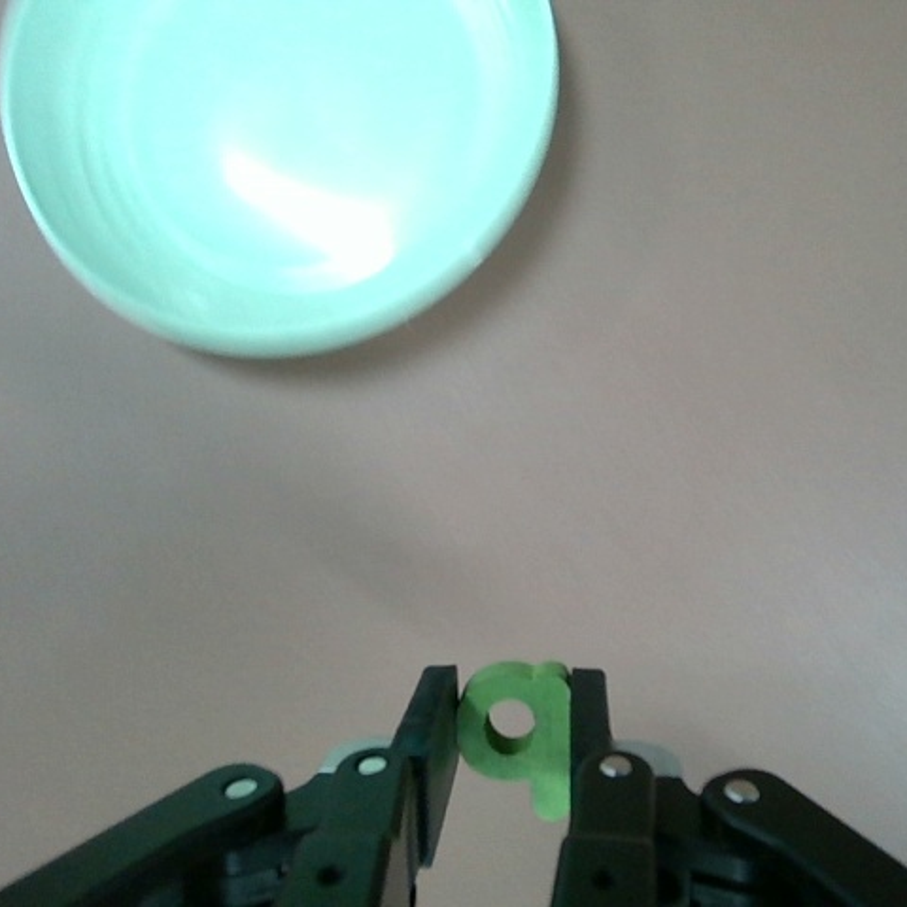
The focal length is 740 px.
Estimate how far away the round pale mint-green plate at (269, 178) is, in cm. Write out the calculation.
Physical size ≈ 18.0 cm
Opposite edges: (17, 178), (533, 178)
Size in the image = 533 − 17 = 516 px
Distance from the camera = focal length × physical size / size in the image = 740 × 18.0 / 516 = 25.8 cm
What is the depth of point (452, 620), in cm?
26.6
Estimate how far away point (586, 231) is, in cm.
27.3
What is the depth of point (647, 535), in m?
0.265
